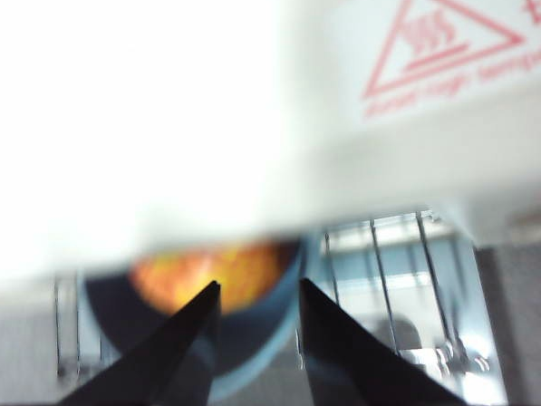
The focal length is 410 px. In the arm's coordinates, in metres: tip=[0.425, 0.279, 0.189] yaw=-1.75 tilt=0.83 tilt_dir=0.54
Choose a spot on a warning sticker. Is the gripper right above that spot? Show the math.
Warning sticker: at (437, 43)
Where the gripper would land: (397, 292)
Error right in the image ≈ 0.063 m
Error up in the image ≈ 0.034 m
Image right, in the arm's axes = (cos(yaw), sin(yaw)) = (cos(-1.75), sin(-1.75)) = (-0.178, -0.984)
Image up, in the arm's axes = (-sin(yaw), cos(yaw)) = (0.984, -0.178)
Move = error right × image right + error up × image up = 0.063 × (-0.178, -0.984) + 0.034 × (0.984, -0.178) = (0.022, -0.068) m
Target = tip + move = (0.425, 0.279) + (0.022, -0.068) = (0.447, 0.211) m
Length of the move = √(0.022² + (-0.068)²) = 0.071 m
Lined up (within 0.02 m)? 0.071 ≥ 0.02, so no
